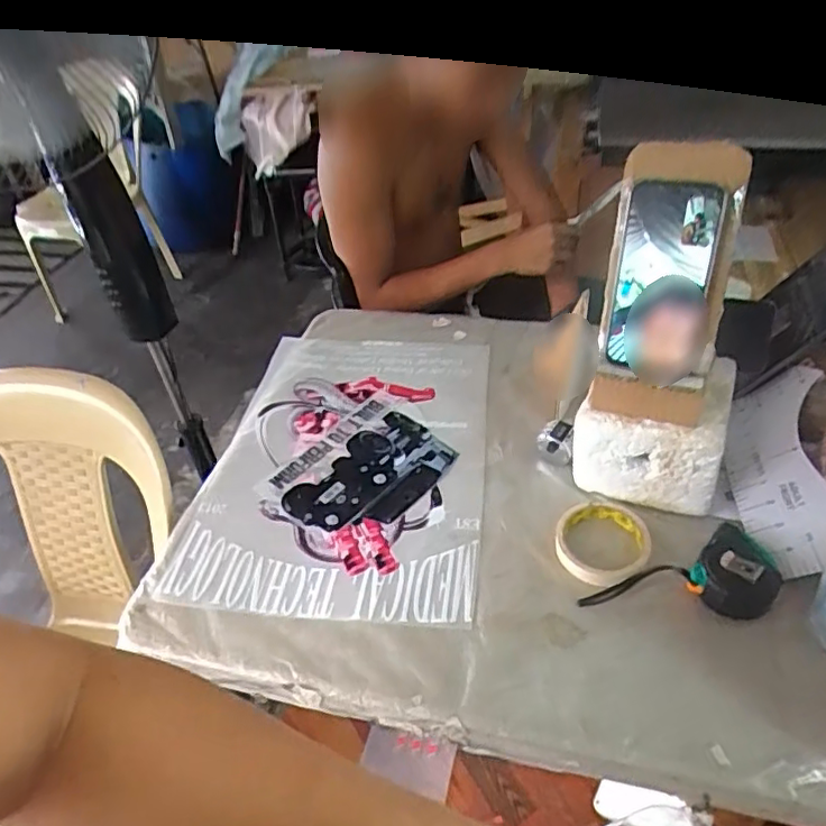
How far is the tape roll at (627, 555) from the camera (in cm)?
65.4
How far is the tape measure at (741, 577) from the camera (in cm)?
59.8
